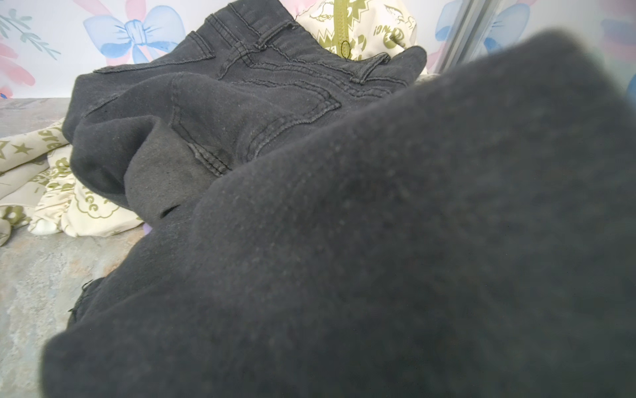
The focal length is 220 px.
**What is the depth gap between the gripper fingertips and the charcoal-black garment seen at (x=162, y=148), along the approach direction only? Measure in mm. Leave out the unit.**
85

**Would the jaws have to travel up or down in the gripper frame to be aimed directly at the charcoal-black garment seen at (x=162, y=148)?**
up

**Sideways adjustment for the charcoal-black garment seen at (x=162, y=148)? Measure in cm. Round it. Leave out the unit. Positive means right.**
-9

